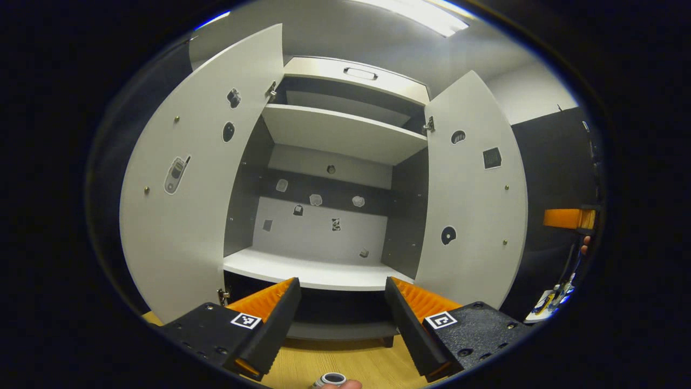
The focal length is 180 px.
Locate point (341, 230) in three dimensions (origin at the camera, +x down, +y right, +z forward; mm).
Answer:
(136, -8, 614)

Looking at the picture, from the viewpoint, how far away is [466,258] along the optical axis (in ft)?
0.79

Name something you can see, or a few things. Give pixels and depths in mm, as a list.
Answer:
- white cabinet (318, 270): 428 mm

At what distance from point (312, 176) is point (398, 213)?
337 mm

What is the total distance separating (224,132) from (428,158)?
491mm

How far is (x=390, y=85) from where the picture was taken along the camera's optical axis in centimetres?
42.8

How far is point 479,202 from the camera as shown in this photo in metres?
0.24

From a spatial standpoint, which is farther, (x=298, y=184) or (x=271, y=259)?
(x=298, y=184)

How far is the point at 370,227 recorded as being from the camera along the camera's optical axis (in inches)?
24.96

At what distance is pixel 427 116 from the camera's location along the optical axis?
0.43 m

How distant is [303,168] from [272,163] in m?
0.12

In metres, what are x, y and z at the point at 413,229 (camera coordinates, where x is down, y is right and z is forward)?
(0.105, 0.195, 0.454)

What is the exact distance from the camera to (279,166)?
58.8 centimetres

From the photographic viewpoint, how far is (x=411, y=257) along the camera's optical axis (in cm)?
43.1

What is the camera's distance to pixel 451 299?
0.23 m

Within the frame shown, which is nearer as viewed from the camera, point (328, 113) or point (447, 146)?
point (447, 146)

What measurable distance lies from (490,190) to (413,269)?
30.3cm

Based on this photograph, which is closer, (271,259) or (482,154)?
(482,154)
